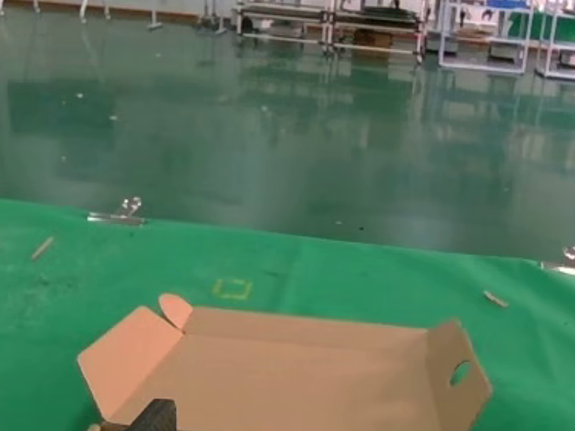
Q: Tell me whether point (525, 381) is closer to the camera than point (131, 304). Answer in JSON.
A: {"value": true}
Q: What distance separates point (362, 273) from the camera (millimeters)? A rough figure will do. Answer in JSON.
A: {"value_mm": 706}
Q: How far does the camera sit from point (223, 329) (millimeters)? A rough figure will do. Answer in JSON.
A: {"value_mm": 587}
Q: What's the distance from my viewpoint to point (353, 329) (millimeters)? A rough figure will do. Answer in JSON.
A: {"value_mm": 589}
